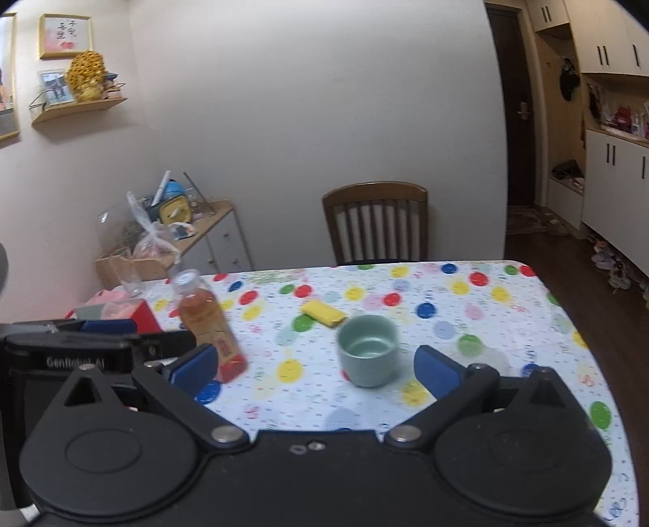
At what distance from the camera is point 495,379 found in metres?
0.076

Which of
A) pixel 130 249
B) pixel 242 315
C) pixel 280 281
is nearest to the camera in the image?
pixel 242 315

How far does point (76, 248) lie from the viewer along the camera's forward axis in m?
0.830

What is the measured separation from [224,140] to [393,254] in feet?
3.098

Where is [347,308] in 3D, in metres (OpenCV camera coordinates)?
(0.055, 0.063, 0.578)

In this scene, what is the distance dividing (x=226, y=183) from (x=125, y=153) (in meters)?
0.520

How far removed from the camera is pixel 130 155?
1.106 metres

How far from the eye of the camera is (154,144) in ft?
4.156

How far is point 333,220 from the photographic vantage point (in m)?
1.325

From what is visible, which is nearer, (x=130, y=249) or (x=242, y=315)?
(x=242, y=315)

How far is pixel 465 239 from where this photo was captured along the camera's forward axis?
1.315 metres

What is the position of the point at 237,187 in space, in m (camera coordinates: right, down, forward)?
(-0.382, -0.415, 1.349)

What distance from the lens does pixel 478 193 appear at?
119.2 centimetres

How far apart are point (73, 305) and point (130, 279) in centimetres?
29.4

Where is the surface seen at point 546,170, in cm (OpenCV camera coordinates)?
(225.1, -103.8, 221.7)

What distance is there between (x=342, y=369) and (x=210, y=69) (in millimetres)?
1342

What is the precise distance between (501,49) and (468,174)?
6.889 ft

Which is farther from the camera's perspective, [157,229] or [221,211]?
[221,211]

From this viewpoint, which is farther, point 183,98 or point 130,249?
point 183,98

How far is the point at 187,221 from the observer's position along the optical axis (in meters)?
1.207

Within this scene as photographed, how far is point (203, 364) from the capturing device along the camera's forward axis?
10.9 cm

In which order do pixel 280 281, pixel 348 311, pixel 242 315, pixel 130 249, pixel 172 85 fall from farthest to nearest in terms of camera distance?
pixel 172 85 → pixel 130 249 → pixel 280 281 → pixel 242 315 → pixel 348 311

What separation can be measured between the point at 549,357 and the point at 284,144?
122.3cm
